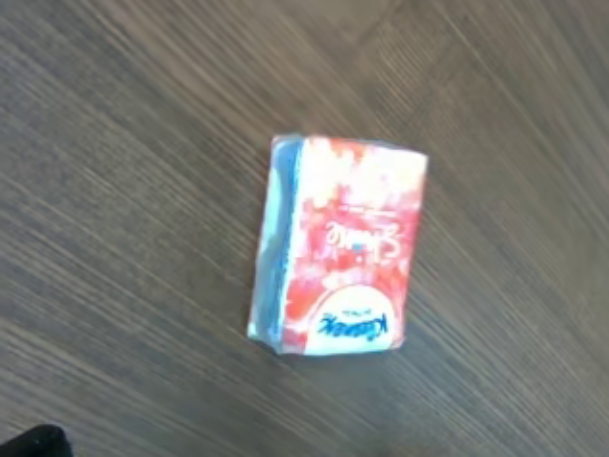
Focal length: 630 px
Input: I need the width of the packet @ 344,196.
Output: Close to 5.5 centimeters.
